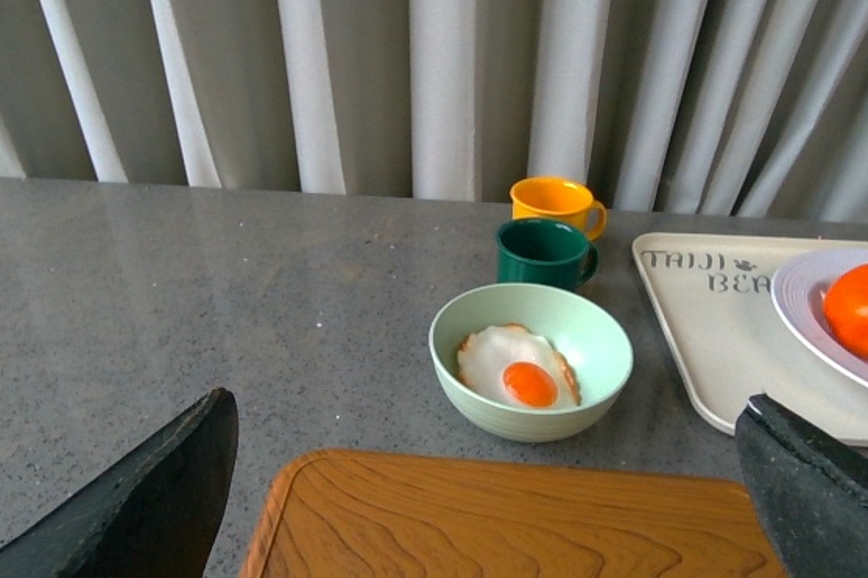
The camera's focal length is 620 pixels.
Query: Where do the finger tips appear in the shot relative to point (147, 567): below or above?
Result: In the shot, the finger tips are above point (147, 567).
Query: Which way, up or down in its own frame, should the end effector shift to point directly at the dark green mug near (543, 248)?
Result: It's down in the gripper's frame.
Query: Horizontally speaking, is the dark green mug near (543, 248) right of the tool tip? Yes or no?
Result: Yes.
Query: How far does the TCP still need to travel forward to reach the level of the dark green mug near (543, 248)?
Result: Looks like 39.5cm.
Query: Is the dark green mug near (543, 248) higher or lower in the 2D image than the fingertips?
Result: The dark green mug near (543, 248) is higher in the 2D image.
